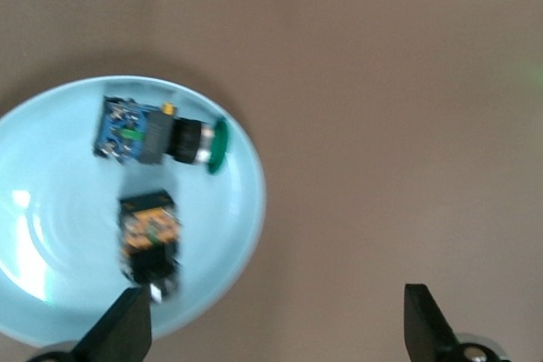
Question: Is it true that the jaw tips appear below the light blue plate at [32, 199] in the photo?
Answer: yes

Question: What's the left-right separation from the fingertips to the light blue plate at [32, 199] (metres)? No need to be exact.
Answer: left by 0.16 m

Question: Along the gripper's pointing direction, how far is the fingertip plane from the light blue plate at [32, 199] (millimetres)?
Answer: about 99 mm

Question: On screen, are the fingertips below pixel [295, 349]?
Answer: no

